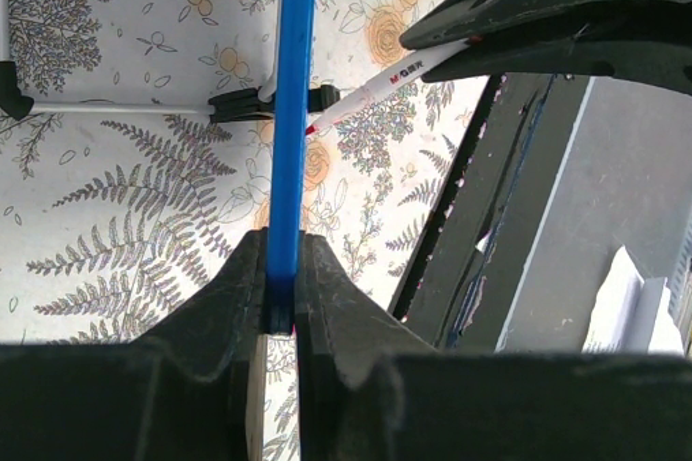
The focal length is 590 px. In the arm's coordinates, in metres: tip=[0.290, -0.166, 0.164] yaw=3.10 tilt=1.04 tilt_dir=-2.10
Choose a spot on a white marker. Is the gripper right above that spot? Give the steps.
White marker: pixel (429, 57)
Where the gripper would land: (84, 212)
Offset right in the picture ~ 0.102 m
Offset up in the picture ~ 0.066 m
Picture right, in the arm's axes = (cos(yaw), sin(yaw)) = (cos(3.10), sin(3.10)) = (-0.999, 0.042)
Picture up, in the arm's axes = (-sin(yaw), cos(yaw)) = (-0.042, -0.999)
Move = offset right * picture right + offset up * picture up = 0.102 * (-0.999, 0.042) + 0.066 * (-0.042, -0.999) = (-0.105, -0.062) m
Goal = tip + move = (0.290, -0.166) + (-0.105, -0.062) = (0.185, -0.228) m
Distance to move = sqrt((-0.105)**2 + (-0.062)**2) = 0.122 m
Lined up (within 0.02 m)? 0.122 >= 0.02, so no
